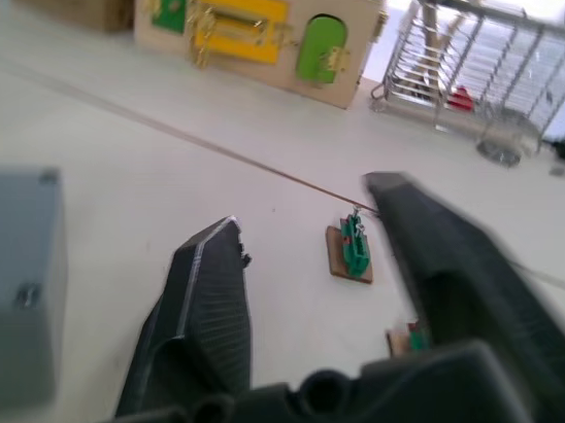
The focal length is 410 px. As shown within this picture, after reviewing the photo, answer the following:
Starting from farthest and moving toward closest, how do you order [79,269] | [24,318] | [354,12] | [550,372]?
[354,12], [79,269], [24,318], [550,372]

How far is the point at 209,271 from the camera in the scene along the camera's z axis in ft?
0.279

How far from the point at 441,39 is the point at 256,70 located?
210 millimetres

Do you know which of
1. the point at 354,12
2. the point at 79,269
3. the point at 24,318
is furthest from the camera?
the point at 354,12

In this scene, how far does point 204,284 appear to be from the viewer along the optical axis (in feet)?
0.266

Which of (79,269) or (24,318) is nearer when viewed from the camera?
(24,318)

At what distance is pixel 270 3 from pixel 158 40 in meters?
0.132

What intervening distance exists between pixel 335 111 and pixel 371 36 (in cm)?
8.4

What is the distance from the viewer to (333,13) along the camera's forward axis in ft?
1.334

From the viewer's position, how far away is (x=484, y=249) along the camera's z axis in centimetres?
7.9

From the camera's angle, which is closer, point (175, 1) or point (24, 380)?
point (24, 380)

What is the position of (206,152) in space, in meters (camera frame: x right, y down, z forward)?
(-0.052, -0.040, 0.274)

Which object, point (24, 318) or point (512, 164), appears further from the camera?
point (512, 164)

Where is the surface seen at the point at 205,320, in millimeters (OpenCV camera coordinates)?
(-15, 21, 77)

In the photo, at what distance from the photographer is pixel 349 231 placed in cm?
24.2

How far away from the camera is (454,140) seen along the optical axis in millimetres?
476

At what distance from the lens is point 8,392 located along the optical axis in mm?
119

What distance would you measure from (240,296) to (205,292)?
0.067ft

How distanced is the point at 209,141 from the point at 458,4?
0.331 m

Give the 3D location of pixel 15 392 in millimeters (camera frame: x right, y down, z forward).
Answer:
(-80, 55, 120)

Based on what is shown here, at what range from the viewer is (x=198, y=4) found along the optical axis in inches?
16.32

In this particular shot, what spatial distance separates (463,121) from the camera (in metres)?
0.451
